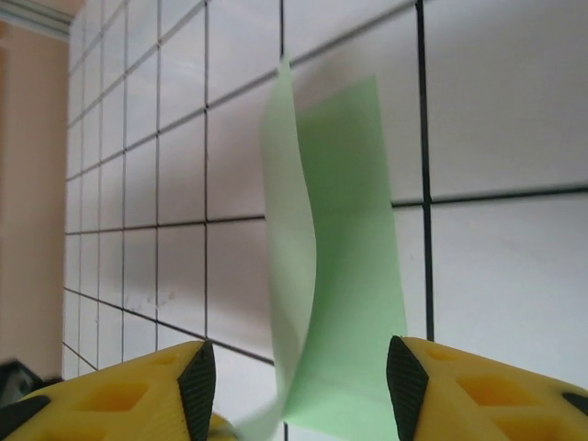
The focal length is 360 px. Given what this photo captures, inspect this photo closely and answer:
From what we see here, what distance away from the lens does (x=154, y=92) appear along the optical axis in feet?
1.306

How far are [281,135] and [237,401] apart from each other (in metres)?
0.201

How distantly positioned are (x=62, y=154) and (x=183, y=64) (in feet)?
1.640

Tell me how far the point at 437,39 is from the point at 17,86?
79.4cm

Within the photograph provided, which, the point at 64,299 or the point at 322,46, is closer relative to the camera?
the point at 322,46

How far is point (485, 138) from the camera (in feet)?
0.502

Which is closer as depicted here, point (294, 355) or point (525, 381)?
point (525, 381)

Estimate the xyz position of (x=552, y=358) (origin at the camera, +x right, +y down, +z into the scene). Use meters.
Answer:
(0.097, 0.050, 0.134)

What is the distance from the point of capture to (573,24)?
0.132 metres

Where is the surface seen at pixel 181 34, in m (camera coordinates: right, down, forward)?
(-0.111, -0.188, 0.356)

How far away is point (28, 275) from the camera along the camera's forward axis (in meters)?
0.665

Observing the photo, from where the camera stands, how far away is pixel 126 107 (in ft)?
1.510

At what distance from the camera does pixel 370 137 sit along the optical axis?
195 mm

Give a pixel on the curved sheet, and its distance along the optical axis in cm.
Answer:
(340, 276), 20.7 cm

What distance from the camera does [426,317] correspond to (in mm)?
170

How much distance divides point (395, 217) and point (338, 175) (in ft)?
0.146

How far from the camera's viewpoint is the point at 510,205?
14.6 cm

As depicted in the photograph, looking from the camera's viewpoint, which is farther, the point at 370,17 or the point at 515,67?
the point at 370,17
